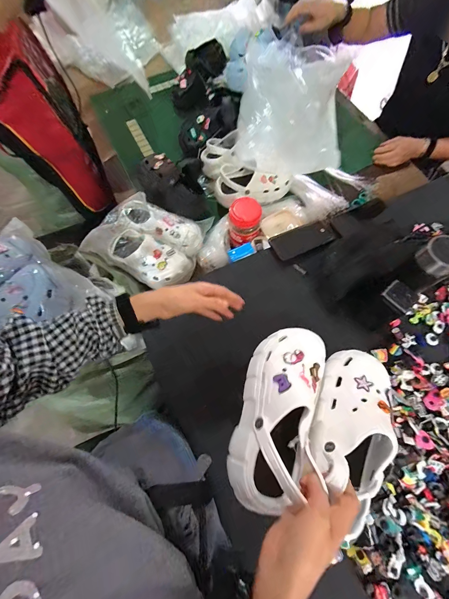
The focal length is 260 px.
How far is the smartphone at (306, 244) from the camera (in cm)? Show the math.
Opposite edges: (273, 252), (331, 227)
Real size parallel to the image plane ≈ 16.4 cm
Size in the image = √((331 − 273)² + (252 − 227)²) = 63 px
Depth = focal length × real size ÷ size in the image = 260 × 16.4 ÷ 63 = 67.7 cm
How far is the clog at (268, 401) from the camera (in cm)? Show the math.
Opposite edges: (278, 330), (279, 515)
Real size parallel to the image plane ≈ 27.0 cm
Size in the image = √((279 − 278)² + (515 − 330)²) = 185 px
Depth = focal length × real size ÷ size in the image = 260 × 27.0 ÷ 185 = 37.9 cm
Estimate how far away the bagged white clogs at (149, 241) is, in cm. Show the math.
Opposite edges: (108, 214), (190, 279)
Real size parallel to the image plane ≈ 30.1 cm
Size in the image = √((190 − 108)² + (279 − 214)²) = 105 px
Depth = focal length × real size ÷ size in the image = 260 × 30.1 ÷ 105 = 74.5 cm
